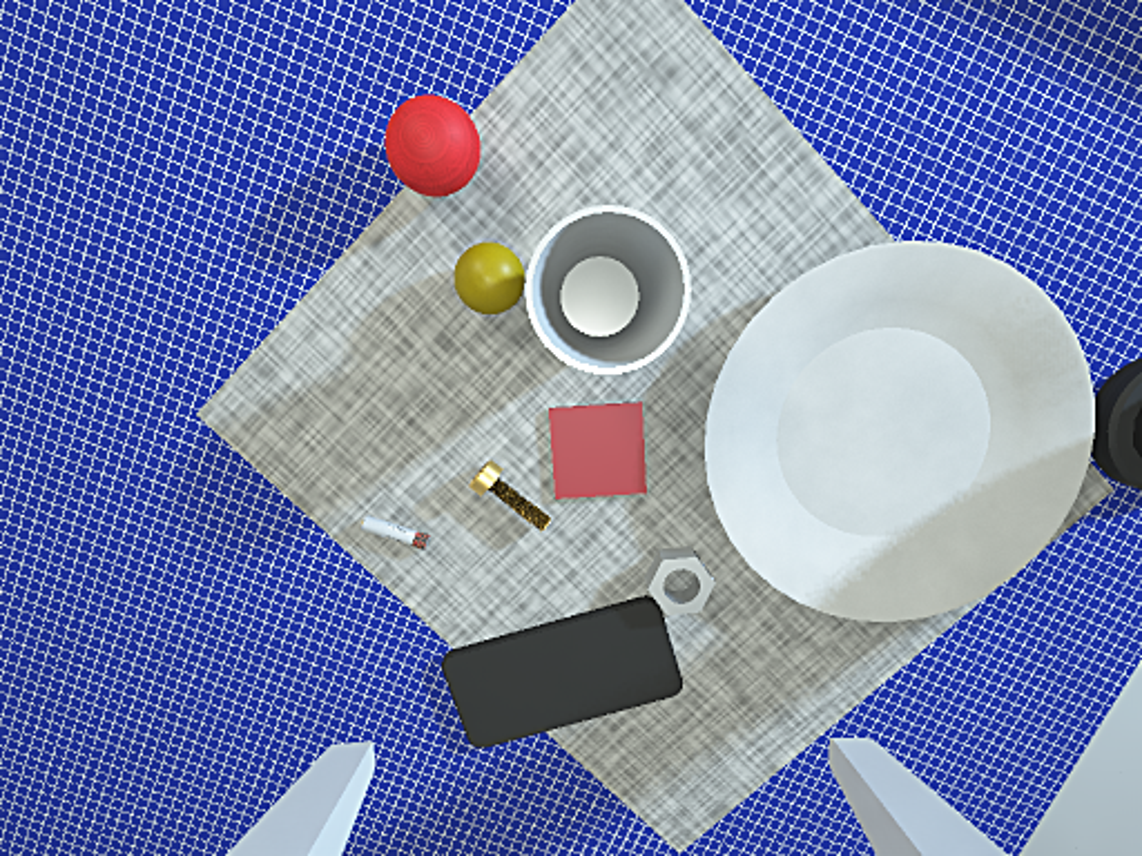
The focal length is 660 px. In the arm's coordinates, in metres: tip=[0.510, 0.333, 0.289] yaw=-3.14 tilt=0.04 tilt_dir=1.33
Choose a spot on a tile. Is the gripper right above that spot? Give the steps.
Tile: pixel (598, 451)
Going straight down, the gripper lands at: (581, 436)
Gap right in the image ≈ 0.011 m
Gap up in the image ≈ -0.010 m
Image right, in the arm's axes = (cos(yaw), sin(yaw)) = (cos(-3.14), sin(-3.14)) = (-1.000, -0.002)
Image up, in the arm's axes = (-sin(yaw), cos(yaw)) = (0.002, -1.000)
Move = gap right × image right + gap up × image up = 0.011 × (-1.000, -0.002) + (-0.010) × (0.002, -1.000) = (-0.011, 0.010) m
Target = tip + move = (0.510, 0.333) + (-0.011, 0.010) = (0.499, 0.343) m
Distance to move = √((-0.011)² + 0.010²) = 0.015 m
Lined up (within 0.02 m)? 0.015 < 0.02, so yes
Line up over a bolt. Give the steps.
Bolt: pixel (507, 495)
Going straight down, the gripper lands at: (581, 436)
Gap right in the image ≈ -0.049 m
Gap up in the image ≈ -0.037 m
Image right, in the arm's axes = (cos(yaw), sin(yaw)) = (cos(-3.14), sin(-3.14)) = (-1.000, -0.002)
Image up, in the arm's axes = (-sin(yaw), cos(yaw)) = (0.002, -1.000)
Move = gap right × image right + gap up × image up = -0.049 × (-1.000, -0.002) + (-0.037) × (0.002, -1.000) = (0.049, 0.037) m
Target = tip + move = (0.510, 0.333) + (0.049, 0.037) = (0.559, 0.370) m
Distance to move = √(0.049² + 0.037²) = 0.061 m
Lined up before the move (within 0.02 m)? 0.061 ≥ 0.02, so no
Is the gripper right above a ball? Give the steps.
Ball: pixel (489, 277)
Going straight down, the gripper lands at: (581, 436)
Gap right in the image ≈ -0.053 m
Gap up in the image ≈ 0.100 m
Image right, in the arm's axes = (cos(yaw), sin(yaw)) = (cos(-3.14), sin(-3.14)) = (-1.000, -0.002)
Image up, in the arm's axes = (-sin(yaw), cos(yaw)) = (0.002, -1.000)
Move = gap right × image right + gap up × image up = -0.053 × (-1.000, -0.002) + 0.100 × (0.002, -1.000) = (0.053, -0.100) m
Target = tip + move = (0.510, 0.333) + (0.053, -0.100) = (0.563, 0.233) m
Distance to move = √(0.053² + (-0.100)²) = 0.113 m
Lined up (within 0.02 m)? 0.113 ≥ 0.02, so no
